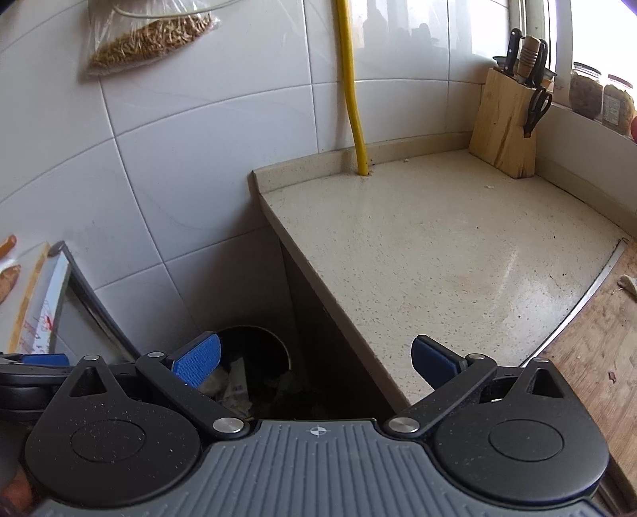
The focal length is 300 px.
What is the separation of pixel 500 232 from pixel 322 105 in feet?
1.061

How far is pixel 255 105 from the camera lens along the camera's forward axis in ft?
1.211

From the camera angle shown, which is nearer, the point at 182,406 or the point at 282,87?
the point at 182,406

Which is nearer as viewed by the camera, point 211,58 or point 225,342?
point 211,58

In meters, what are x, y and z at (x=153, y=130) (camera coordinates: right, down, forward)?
(-0.226, -0.188, 0.315)

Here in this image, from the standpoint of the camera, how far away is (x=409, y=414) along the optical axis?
0.201ft

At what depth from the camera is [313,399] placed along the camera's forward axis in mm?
505

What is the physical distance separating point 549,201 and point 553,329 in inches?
12.23

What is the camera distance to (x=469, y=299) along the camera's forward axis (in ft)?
0.856

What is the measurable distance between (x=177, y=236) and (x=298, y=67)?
1.058 feet

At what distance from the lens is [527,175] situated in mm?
474

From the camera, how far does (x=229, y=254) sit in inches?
20.10

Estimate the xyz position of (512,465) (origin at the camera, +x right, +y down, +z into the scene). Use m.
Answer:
(0.036, 0.037, 0.039)

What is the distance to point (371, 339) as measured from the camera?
24.2 centimetres

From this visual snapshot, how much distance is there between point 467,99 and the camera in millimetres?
517

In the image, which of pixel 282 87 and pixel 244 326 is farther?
pixel 244 326

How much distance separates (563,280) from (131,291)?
0.646 meters

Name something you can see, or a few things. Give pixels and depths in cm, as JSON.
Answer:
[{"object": "countertop", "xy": [438, 239], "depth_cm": 33.7}]
